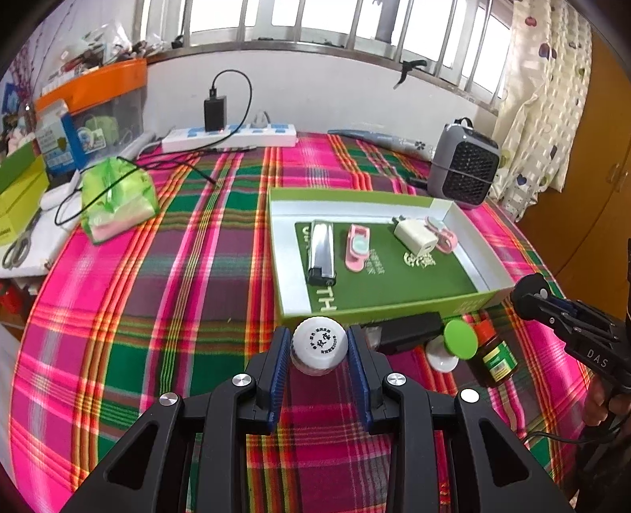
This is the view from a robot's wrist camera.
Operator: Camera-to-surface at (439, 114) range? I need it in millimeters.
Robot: 606
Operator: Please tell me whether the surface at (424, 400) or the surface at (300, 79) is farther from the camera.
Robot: surface at (300, 79)
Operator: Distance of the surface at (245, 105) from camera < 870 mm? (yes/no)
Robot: yes
